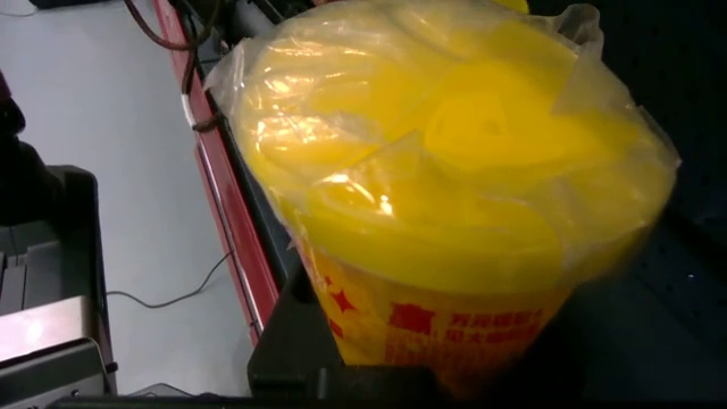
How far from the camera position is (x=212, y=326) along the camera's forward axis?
45.38 inches

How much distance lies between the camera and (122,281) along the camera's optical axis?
123.9 cm

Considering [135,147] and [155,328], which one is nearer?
[155,328]

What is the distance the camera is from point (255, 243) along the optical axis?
323mm

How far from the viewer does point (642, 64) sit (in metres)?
0.309

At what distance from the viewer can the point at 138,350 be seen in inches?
43.62

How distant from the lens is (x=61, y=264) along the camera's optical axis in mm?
419

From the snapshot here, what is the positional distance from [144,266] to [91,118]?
0.895 meters

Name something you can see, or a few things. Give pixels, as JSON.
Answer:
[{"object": "wide chip canister", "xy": [454, 170]}]

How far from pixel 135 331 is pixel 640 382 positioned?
4.185 ft

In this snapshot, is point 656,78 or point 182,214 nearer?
point 656,78

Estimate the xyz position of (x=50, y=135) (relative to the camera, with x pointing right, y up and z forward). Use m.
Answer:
(-1.379, 0.298, 1.639)

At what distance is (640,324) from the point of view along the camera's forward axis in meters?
0.322

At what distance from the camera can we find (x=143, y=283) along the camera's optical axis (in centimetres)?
123.4

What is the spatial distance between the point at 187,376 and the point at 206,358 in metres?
0.064

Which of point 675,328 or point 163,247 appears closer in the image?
point 675,328

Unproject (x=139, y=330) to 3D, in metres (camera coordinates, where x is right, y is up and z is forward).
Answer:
(-0.689, -0.393, 1.145)

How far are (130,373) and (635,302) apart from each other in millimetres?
1245
